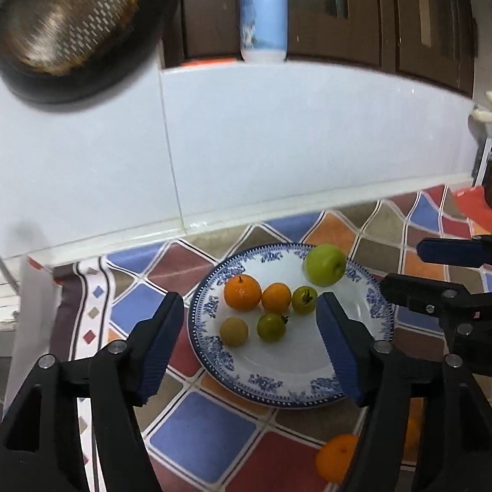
Pushing the small tan fruit located at <233, 330> away from the green apple located at <325, 263>: left or right, camera view?
=> left
Measuring how far the small tan fruit located at <233, 330> is from the green apple located at <325, 263>, with the tape's end hooked on the green apple located at <325, 263>, which way does the tape run across the photo: left or right?
=> left
